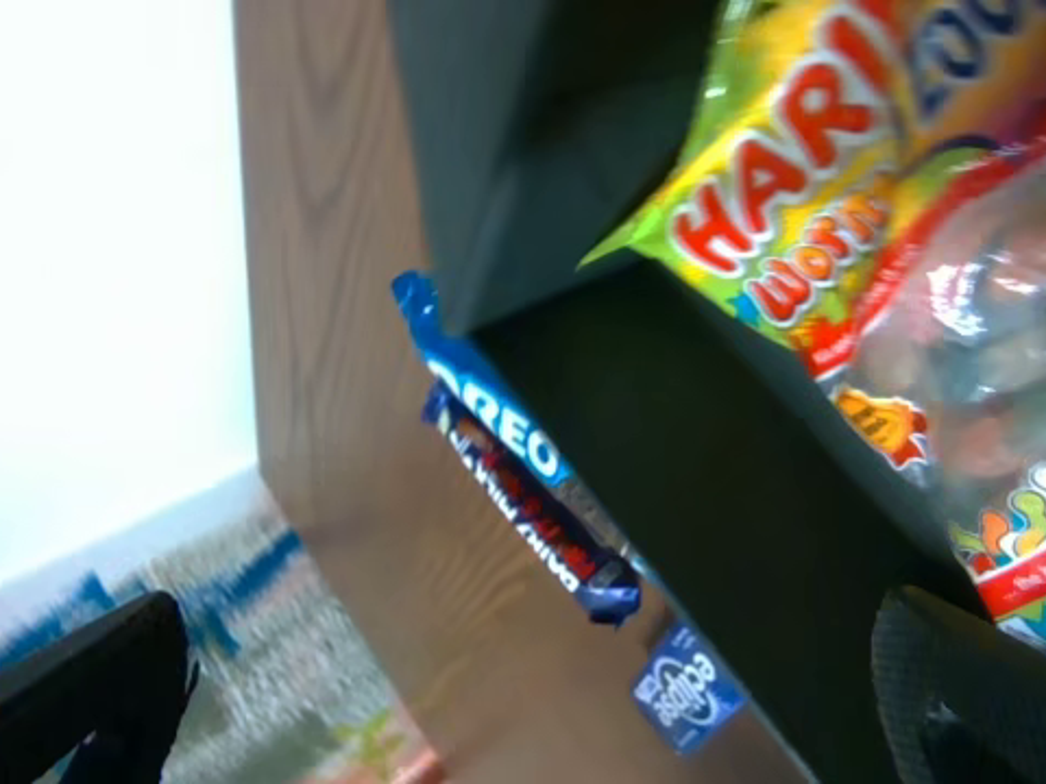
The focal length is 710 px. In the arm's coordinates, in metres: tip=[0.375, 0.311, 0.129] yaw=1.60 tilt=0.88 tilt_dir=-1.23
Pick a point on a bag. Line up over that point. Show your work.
Bag: pixel (959, 284)
Where the gripper would land: (917, 338)
Error right in the image ≈ 0.003 m
Error up in the image ≈ 0.015 m
Image right, in the arm's axes = (cos(yaw), sin(yaw)) = (cos(1.60), sin(1.60)) = (-0.029, 1.000)
Image up, in the arm's axes = (-sin(yaw), cos(yaw)) = (-1.000, -0.029)
Move = error right * image right + error up * image up = 0.003 * (-0.029, 1.000) + 0.015 * (-1.000, -0.029) = (-0.015, 0.003) m
Goal = tip + move = (0.375, 0.311) + (-0.015, 0.003) = (0.360, 0.314) m
Distance to move = sqrt((-0.015)^2 + 0.003^2) = 0.015 m
Lined up before the move (within 0.02 m)? 0.015 < 0.02, so yes
